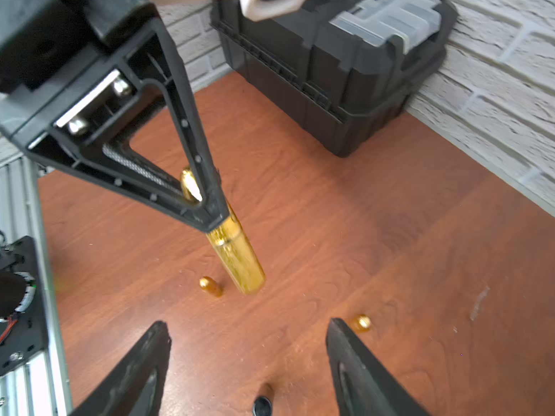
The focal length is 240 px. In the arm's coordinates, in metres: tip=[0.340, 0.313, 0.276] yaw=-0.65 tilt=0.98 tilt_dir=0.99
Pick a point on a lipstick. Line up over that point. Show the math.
Lipstick: pixel (234, 252)
Spot straight below the gripper: (269, 341)
Gap right in the image ≈ -0.012 m
Gap up in the image ≈ 0.037 m
Image right, in the arm's axes = (cos(yaw), sin(yaw)) = (cos(-0.65), sin(-0.65)) = (0.796, -0.605)
Image up, in the arm's axes = (-sin(yaw), cos(yaw)) = (0.605, 0.796)
Move = gap right × image right + gap up × image up = -0.012 × (0.796, -0.605) + 0.037 × (0.605, 0.796) = (0.013, 0.037) m
Goal = tip + move = (0.340, 0.313) + (0.013, 0.037) = (0.353, 0.350) m
Length of the move = √(0.013² + 0.037²) = 0.039 m
Lined up before the move (within 0.02 m)? 0.039 ≥ 0.02, so no
